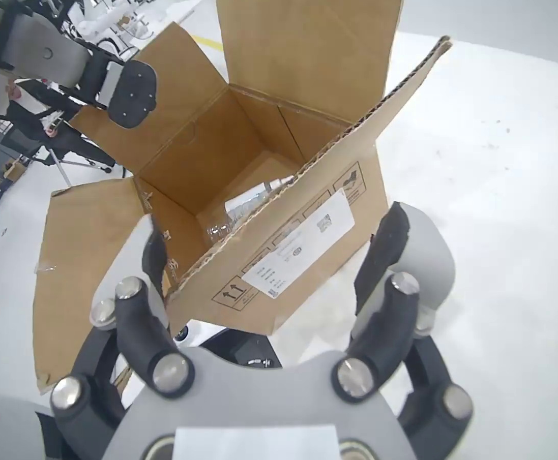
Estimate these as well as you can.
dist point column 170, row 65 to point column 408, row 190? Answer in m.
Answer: 0.39
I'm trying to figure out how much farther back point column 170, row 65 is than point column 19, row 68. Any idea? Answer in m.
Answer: 0.16
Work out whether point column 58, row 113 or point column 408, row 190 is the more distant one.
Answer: point column 58, row 113
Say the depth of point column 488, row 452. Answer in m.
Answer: 0.21
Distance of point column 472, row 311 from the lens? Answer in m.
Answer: 0.26
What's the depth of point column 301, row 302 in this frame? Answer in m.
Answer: 0.33
